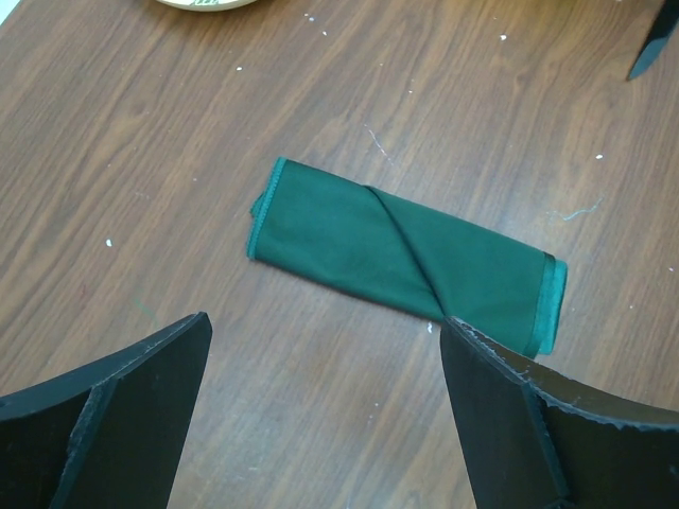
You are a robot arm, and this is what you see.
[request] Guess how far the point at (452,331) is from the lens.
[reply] roughly 133 millimetres
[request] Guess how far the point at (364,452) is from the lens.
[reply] roughly 314 millimetres
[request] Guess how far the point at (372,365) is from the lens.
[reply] roughly 326 millimetres
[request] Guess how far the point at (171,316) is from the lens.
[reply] roughly 331 millimetres
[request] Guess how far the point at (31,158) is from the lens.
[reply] roughly 355 millimetres
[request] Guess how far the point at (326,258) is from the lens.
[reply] roughly 324 millimetres
